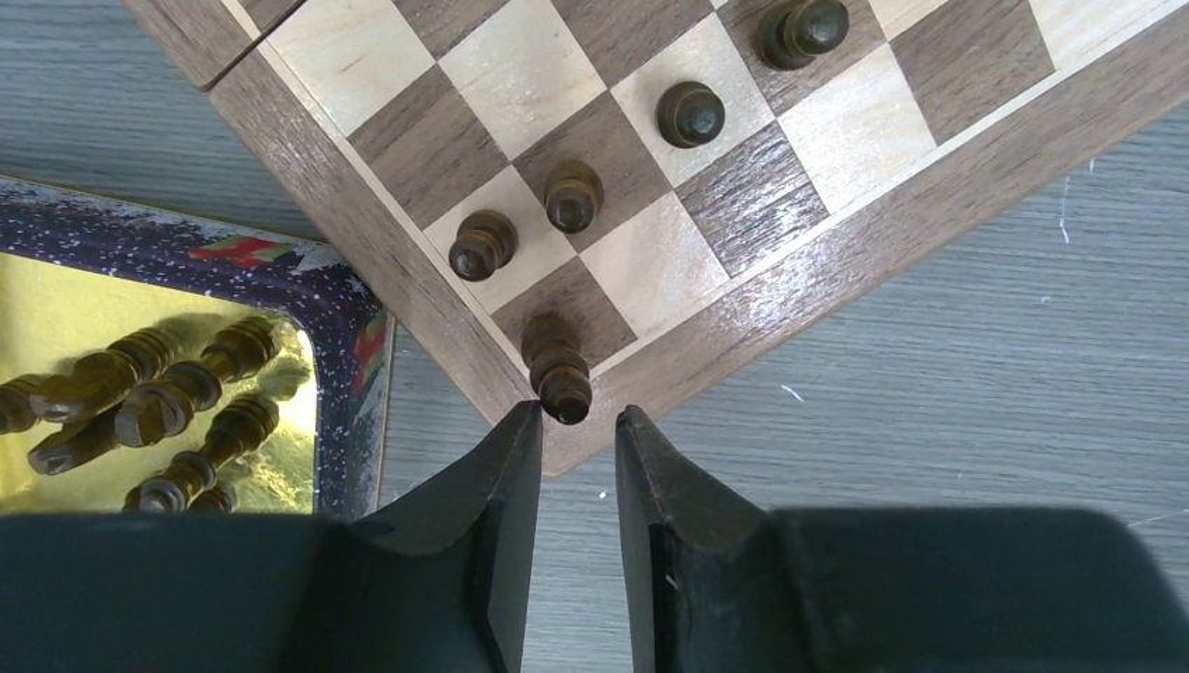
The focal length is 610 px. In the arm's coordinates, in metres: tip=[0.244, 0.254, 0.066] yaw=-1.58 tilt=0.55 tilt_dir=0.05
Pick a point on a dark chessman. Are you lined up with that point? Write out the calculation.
Dark chessman: pixel (558, 368)
Where the gripper would land: (574, 417)
Offset right in the image ≈ -0.005 m
Offset up in the image ≈ 0.010 m
Image right, in the arm's axes = (cos(yaw), sin(yaw)) = (cos(-1.58), sin(-1.58)) = (-0.009, -1.000)
Image up, in the arm's axes = (-sin(yaw), cos(yaw)) = (1.000, -0.009)
Move = offset right · image right + offset up · image up = -0.005 · (-0.009, -1.000) + 0.010 · (1.000, -0.009) = (0.010, 0.005) m
New position = tip + move = (0.244, 0.254) + (0.010, 0.005) = (0.254, 0.259) m
Distance to move = √(0.010² + 0.005²) = 0.011 m
Lined up (within 0.02 m)? 0.011 < 0.02, so yes
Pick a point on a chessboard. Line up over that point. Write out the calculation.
Chessboard: pixel (898, 218)
Where the gripper would land: (574, 417)
Offset right in the image ≈ 0.085 m
Offset up in the image ≈ 0.046 m
Image right, in the arm's axes = (cos(yaw), sin(yaw)) = (cos(-1.58), sin(-1.58)) = (-0.009, -1.000)
Image up, in the arm's axes = (-sin(yaw), cos(yaw)) = (1.000, -0.009)
Move = offset right · image right + offset up · image up = 0.085 · (-0.009, -1.000) + 0.046 · (1.000, -0.009) = (0.045, -0.085) m
New position = tip + move = (0.244, 0.254) + (0.045, -0.085) = (0.289, 0.169) m
Distance to move = √(0.045² + (-0.085)²) = 0.096 m
Lined up already (within 0.02 m)? 0.096 ≥ 0.02, so no
